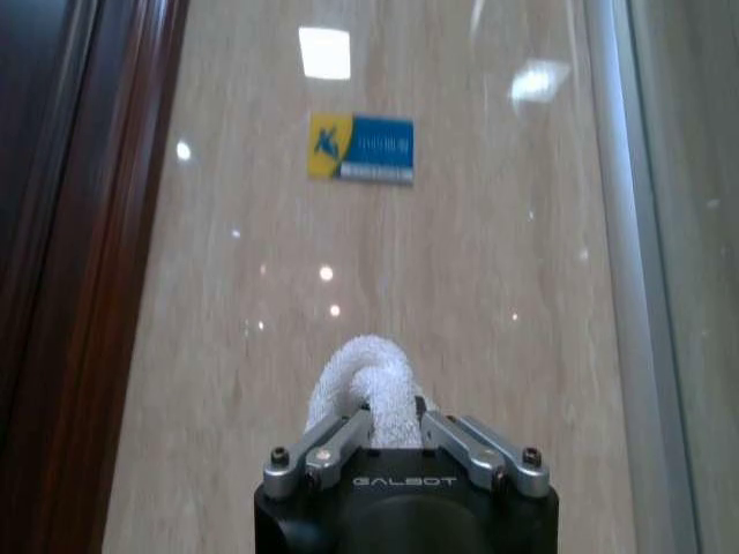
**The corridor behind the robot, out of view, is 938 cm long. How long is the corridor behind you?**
The corridor behind me is 938 cm long.

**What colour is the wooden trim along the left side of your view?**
The wooden trim is dark reddish brown.

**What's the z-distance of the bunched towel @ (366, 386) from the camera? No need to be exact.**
0.18 m

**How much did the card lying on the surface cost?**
The photo can't show that.

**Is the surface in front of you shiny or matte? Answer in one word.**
Shiny

